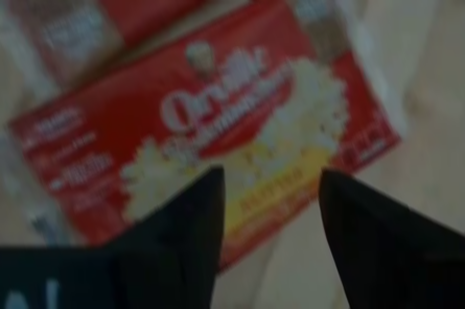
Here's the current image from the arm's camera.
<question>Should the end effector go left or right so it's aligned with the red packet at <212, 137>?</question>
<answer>left</answer>
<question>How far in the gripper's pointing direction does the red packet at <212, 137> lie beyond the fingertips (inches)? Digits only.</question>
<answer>1.6</answer>
